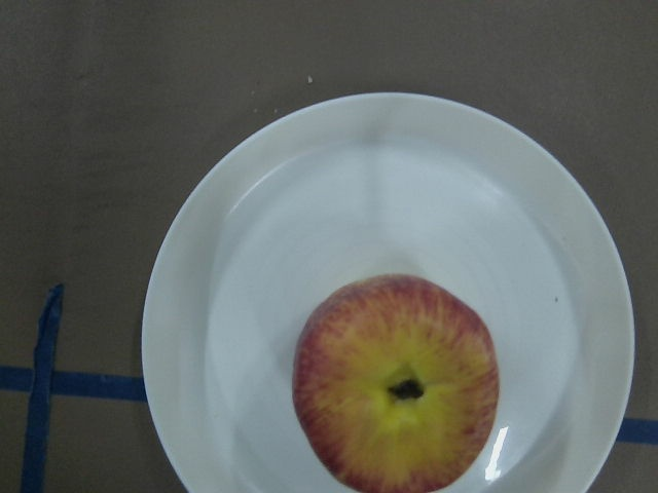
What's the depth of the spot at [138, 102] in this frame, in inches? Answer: 7.9 inches.
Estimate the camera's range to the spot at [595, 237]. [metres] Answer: 0.184 metres.
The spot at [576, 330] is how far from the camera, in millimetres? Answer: 188 millimetres.
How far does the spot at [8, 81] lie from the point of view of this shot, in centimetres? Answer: 20.2 centimetres.
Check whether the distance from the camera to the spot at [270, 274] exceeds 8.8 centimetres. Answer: Yes.
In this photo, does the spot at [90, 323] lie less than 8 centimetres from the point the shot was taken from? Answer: No.
